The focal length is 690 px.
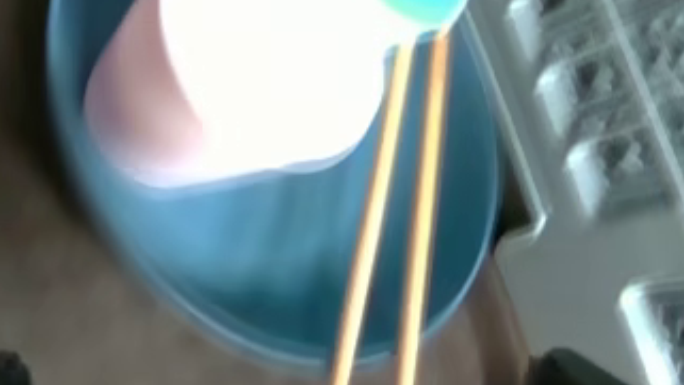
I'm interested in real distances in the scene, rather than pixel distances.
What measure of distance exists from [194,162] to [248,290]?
7.4 centimetres

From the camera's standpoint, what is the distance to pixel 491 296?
349mm

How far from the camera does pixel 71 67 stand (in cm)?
20.7

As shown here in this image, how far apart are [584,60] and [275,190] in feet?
0.53

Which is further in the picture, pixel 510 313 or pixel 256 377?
pixel 510 313

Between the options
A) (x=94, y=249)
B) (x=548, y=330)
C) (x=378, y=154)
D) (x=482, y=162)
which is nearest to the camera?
(x=94, y=249)

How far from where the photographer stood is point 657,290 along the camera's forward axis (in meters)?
0.34

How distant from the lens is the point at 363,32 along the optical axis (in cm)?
21.5

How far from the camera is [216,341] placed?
25.5 centimetres

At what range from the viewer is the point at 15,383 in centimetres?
8.7

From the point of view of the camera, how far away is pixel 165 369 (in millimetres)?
240

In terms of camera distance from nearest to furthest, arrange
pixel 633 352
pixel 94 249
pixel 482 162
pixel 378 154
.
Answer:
1. pixel 94 249
2. pixel 378 154
3. pixel 482 162
4. pixel 633 352

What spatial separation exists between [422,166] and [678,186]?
0.12 meters

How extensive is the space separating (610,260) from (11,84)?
10.72 inches

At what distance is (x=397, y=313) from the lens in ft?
0.85

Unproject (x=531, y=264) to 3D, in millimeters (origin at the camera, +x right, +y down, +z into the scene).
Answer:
(95, 36, 367)

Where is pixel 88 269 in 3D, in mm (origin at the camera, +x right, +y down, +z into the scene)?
(-86, 26, 229)

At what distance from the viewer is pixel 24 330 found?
210 millimetres

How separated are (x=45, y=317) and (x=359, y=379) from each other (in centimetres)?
13.5

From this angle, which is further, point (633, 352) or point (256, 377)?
point (633, 352)

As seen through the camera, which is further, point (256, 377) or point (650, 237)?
point (650, 237)

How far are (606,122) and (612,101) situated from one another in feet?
0.04

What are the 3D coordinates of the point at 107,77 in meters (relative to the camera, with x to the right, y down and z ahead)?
(-0.073, -0.036, 0.207)
